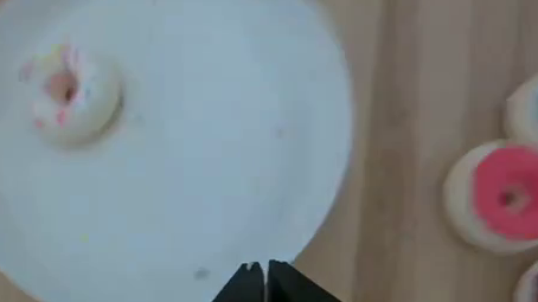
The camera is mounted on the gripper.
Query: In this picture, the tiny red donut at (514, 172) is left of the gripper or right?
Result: The tiny red donut at (514, 172)? right.
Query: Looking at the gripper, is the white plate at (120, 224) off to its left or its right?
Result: Looks like left.
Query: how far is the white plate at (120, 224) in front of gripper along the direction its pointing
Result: Approximately 80 millimeters.
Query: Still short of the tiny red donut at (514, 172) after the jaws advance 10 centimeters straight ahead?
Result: no
